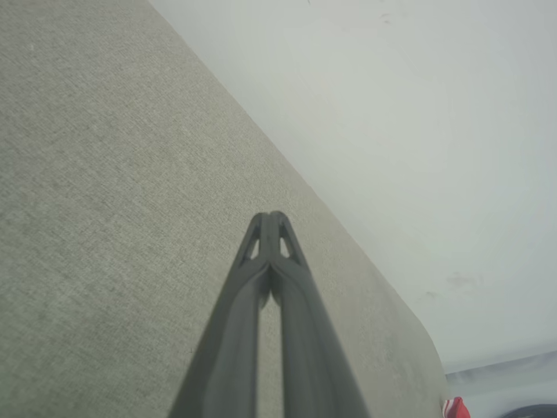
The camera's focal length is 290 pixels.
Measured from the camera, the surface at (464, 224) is 29.2 inches away.
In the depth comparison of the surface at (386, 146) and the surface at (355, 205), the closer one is the surface at (386, 146).
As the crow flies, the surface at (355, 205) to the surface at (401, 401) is 18.2 inches.
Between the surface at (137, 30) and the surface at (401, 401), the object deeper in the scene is the surface at (401, 401).
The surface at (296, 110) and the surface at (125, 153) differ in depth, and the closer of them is the surface at (125, 153).
